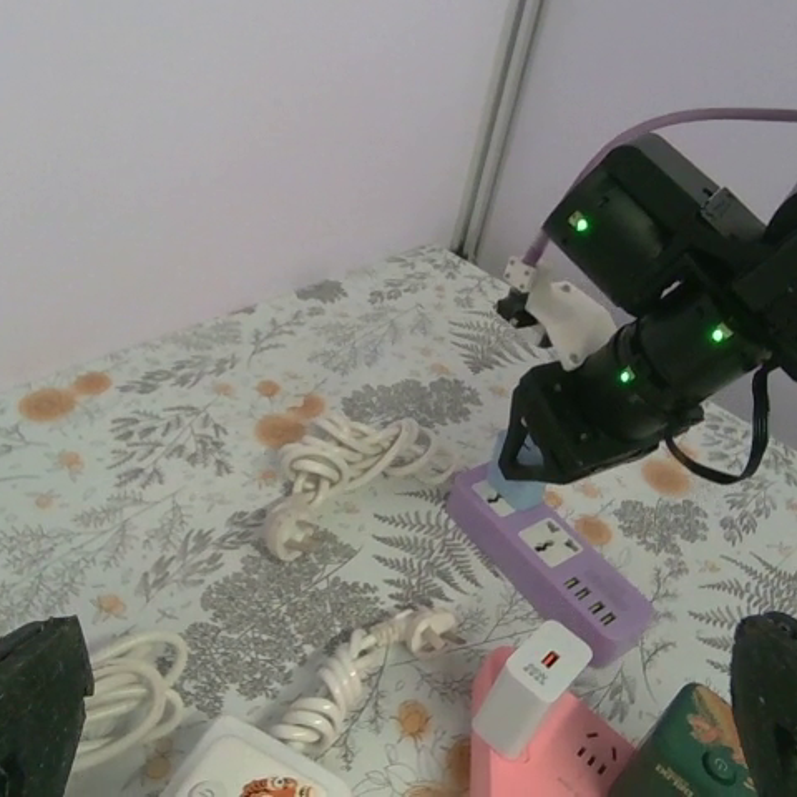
Operator: Because of the pink power strip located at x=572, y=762, which side of the frame is the safe lane, right or left?
Robot: left
Operator: Swiping the white charger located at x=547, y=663 away from the gripper: right or left, from the camera's view?
Robot: right
Operator: If you were aiming the camera, would you swing it right or left to put the pink power strip dead centre?
Robot: right
Operator: Which side of the white charger is its far side from the gripper, left or right, as the camera sees it?
Robot: right
